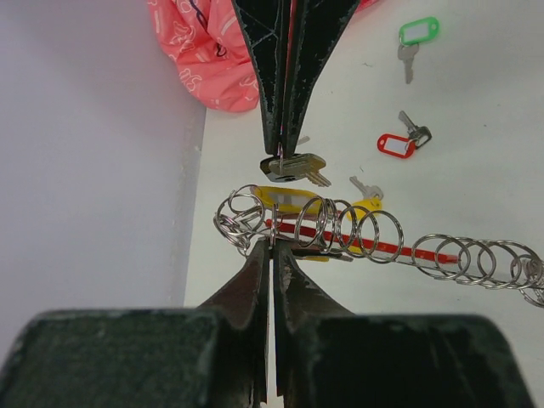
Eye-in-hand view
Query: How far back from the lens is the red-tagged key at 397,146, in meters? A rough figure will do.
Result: 0.37
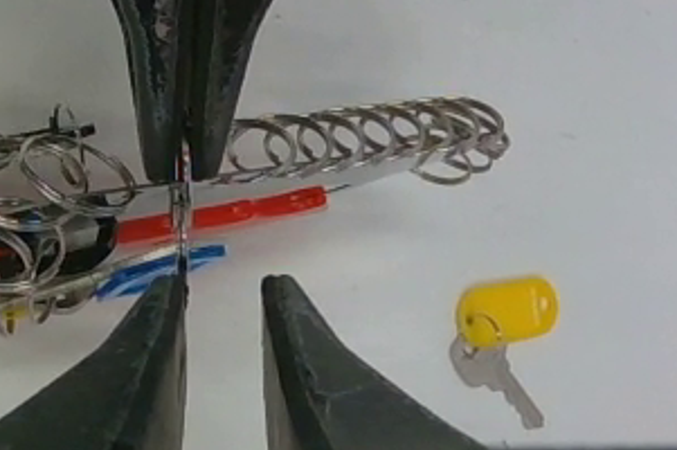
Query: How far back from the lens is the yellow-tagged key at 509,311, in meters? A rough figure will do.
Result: 0.32
